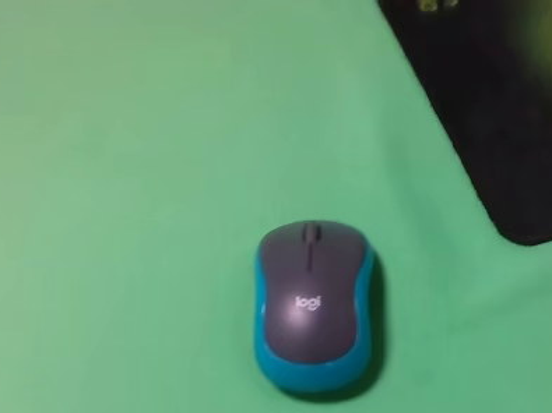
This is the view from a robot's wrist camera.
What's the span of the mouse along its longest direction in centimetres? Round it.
Looks like 9 centimeters.
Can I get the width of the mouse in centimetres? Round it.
Something like 5 centimeters.
